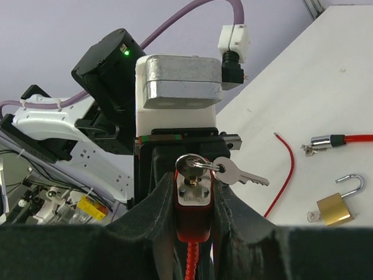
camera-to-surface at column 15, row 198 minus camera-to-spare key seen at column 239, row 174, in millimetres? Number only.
808

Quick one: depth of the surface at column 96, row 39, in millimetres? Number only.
779

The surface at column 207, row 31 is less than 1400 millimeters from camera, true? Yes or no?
Yes.

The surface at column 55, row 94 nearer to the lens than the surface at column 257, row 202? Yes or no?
No.

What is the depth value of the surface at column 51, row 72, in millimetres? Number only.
796

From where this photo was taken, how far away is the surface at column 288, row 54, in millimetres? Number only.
810

